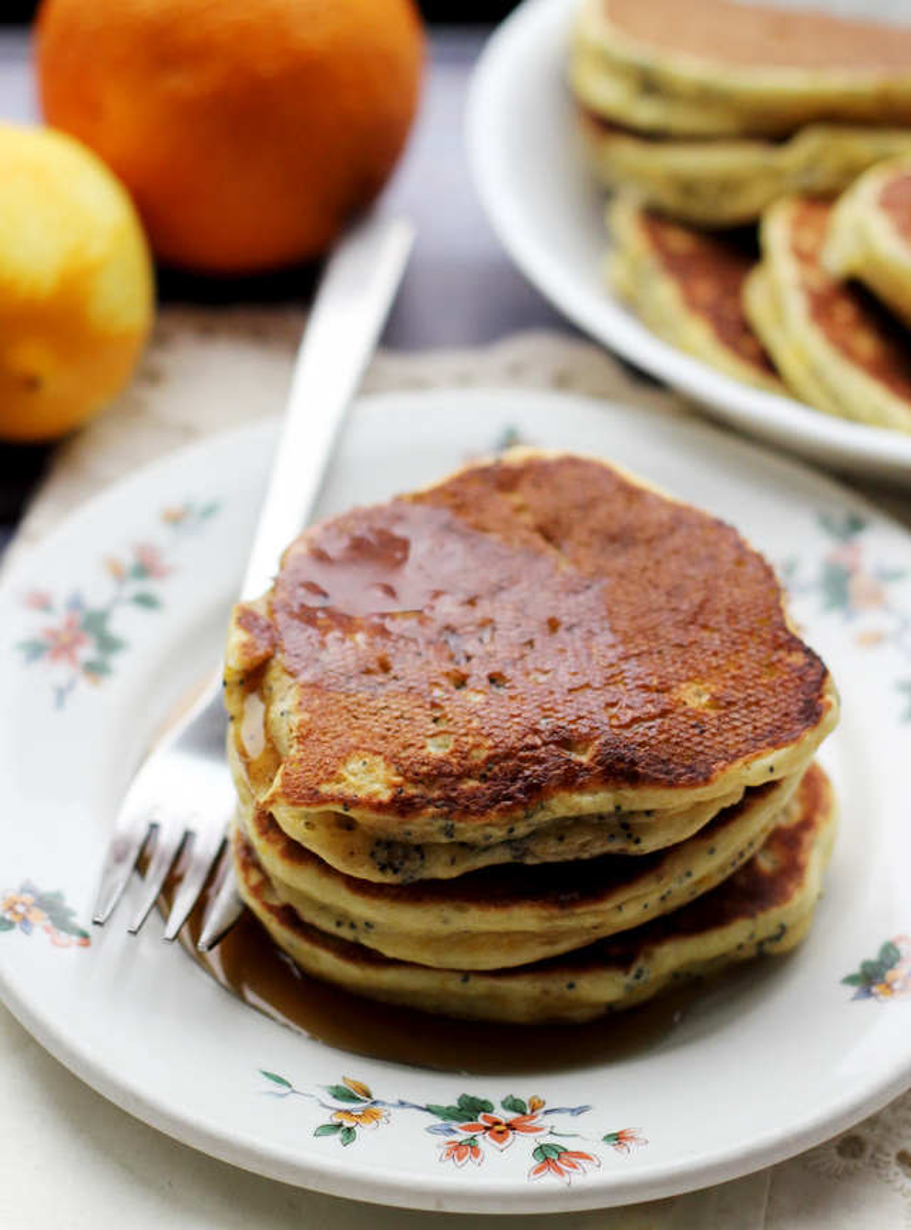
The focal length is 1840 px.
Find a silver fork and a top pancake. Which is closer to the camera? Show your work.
Silver fork: pixel (292, 496), depth ≈ 34.1 cm
Top pancake: pixel (521, 655), depth ≈ 27.5 cm
Compare the depths: 27.5 < 34.1
Answer: top pancake
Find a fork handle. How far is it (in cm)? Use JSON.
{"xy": [326, 383], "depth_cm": 36.9}
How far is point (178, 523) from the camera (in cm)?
34.3
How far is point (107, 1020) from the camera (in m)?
0.262
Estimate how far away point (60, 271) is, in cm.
35.9
